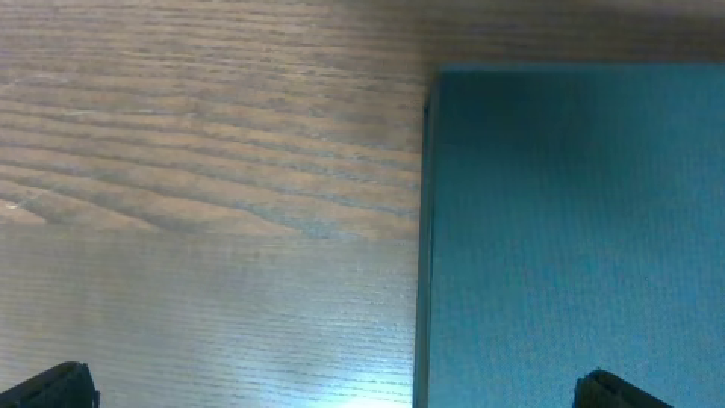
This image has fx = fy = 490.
Question: what depth is pixel (512,272) at
Answer: It's about 7.8 inches away.

Question: Is pixel (102,27) less than 7.9 inches out from the lens? Return a boolean.
Answer: false

Question: Is pixel (690,195) or pixel (68,336) the nearer one?
Answer: Pixel (690,195) is nearer.

Question: If you measured straight from pixel (512,272) to pixel (68,336) with a ruler, what would you get?
Answer: Roughly 10.4 inches.

Question: Based on this photo, what's the distance between pixel (420,374) and pixel (690,195)?
Answer: 5.5 inches

Question: Need the camera-distance difference: pixel (420,374) minus pixel (438,364).
Answer: Something like 1.7 inches.

